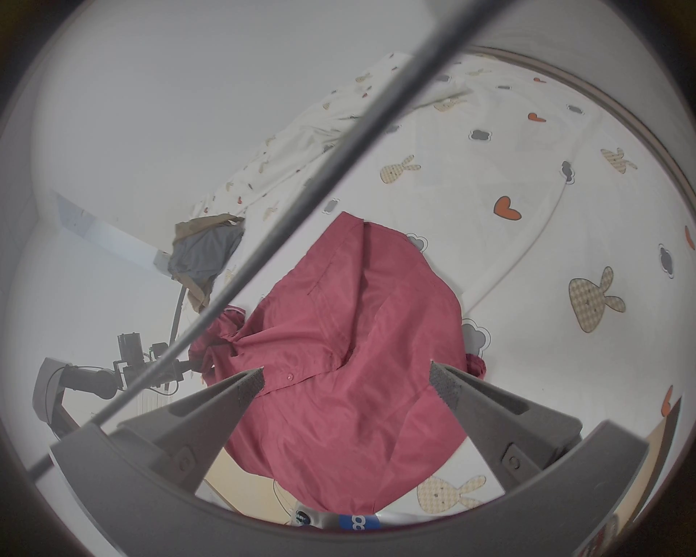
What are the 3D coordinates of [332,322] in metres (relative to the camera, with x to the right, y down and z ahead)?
(-0.022, 0.064, 0.268)

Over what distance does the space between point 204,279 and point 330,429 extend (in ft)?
2.414

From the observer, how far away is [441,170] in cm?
27.7

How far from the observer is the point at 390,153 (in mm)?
367

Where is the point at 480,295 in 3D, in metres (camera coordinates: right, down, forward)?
(0.153, 0.020, 0.187)

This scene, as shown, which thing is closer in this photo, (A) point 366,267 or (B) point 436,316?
(B) point 436,316

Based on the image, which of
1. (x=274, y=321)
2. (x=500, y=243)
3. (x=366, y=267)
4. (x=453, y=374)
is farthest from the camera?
(x=274, y=321)

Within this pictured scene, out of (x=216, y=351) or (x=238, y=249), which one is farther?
(x=238, y=249)

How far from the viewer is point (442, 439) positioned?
0.137 metres

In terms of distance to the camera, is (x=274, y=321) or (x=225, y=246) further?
(x=225, y=246)

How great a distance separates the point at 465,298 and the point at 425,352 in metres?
0.078

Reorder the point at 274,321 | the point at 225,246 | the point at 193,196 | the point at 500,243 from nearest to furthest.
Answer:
1. the point at 500,243
2. the point at 274,321
3. the point at 225,246
4. the point at 193,196

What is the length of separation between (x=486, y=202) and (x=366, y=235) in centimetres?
19.2

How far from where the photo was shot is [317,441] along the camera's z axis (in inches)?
7.93

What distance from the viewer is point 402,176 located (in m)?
0.322

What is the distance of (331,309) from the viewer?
282mm

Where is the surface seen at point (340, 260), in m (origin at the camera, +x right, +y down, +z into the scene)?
(-0.010, -0.028, 0.306)

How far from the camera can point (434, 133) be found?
31.8 centimetres

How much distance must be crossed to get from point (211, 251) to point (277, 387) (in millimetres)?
586

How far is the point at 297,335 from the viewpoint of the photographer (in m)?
0.304

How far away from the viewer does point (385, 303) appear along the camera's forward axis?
23.1cm

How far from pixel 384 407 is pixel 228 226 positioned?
789mm

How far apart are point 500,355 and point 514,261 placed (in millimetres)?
109
